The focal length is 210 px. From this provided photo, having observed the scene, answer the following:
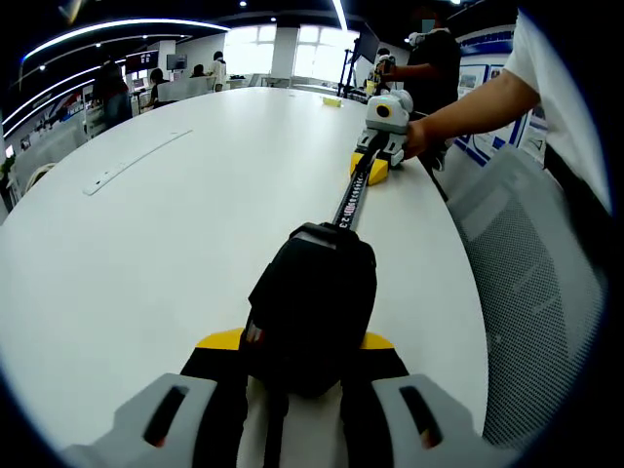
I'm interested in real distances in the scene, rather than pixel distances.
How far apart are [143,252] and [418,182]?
1.472 feet

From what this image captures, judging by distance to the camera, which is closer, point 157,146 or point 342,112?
point 157,146

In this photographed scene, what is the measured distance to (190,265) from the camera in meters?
0.15

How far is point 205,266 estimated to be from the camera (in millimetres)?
157

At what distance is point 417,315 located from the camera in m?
0.15

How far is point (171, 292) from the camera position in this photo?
5.25 inches

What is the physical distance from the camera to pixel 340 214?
0.722 feet

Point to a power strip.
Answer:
(134, 162)

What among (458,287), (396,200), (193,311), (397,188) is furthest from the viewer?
(397,188)

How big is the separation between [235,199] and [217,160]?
0.390 ft

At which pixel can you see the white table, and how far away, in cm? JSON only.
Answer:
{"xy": [176, 253], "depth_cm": 16.0}

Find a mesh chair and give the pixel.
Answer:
[546, 273]

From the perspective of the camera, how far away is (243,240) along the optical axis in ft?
0.60

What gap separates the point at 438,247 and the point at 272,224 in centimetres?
20.5

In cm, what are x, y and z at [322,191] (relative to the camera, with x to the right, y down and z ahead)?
(2.4, -6.2, 26.2)

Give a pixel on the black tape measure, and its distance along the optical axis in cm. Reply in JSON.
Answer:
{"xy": [312, 297], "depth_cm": 6.8}

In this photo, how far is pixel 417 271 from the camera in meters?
0.19

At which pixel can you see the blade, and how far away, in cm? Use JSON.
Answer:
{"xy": [348, 200], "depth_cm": 24.1}

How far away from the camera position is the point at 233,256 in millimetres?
169

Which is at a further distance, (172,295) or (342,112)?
(342,112)

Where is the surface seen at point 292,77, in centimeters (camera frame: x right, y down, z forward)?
(-28.0, -422.2, 414.6)

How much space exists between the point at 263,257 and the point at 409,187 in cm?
29.1
